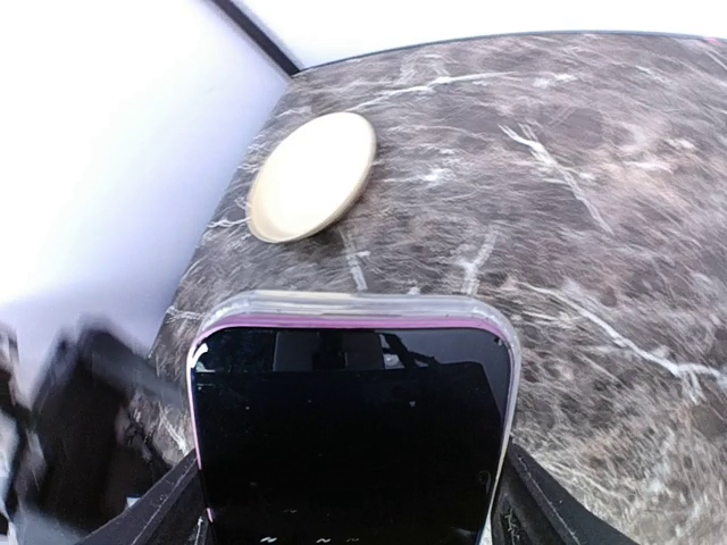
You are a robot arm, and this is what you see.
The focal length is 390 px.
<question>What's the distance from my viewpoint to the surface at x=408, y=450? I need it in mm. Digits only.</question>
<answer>79</answer>
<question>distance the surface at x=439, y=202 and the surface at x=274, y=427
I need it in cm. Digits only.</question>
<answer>33.8</answer>
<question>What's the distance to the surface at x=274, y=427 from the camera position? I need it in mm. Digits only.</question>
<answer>78</answer>
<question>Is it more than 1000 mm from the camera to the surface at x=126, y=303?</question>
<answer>no</answer>
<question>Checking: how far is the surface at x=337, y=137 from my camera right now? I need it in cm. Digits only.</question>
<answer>50.2</answer>
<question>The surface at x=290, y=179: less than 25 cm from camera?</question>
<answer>no</answer>
